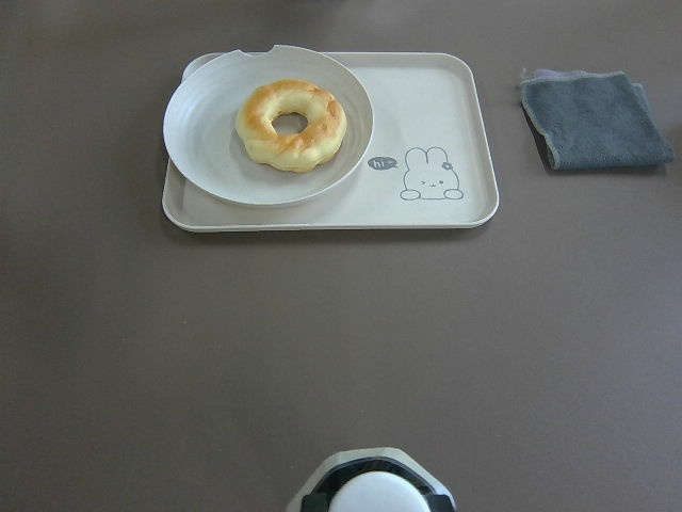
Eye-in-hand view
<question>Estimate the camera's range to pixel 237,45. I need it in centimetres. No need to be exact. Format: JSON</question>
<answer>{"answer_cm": 55}</answer>
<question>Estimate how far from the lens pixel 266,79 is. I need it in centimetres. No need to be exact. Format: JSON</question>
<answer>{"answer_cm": 52}</answer>
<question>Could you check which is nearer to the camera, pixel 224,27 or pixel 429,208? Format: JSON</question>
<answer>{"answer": "pixel 429,208"}</answer>
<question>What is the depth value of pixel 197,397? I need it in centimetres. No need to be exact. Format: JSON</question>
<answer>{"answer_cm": 37}</answer>
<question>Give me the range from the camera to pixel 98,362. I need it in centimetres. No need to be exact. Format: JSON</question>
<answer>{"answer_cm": 38}</answer>
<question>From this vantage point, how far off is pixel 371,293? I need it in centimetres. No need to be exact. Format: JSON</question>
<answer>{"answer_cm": 42}</answer>
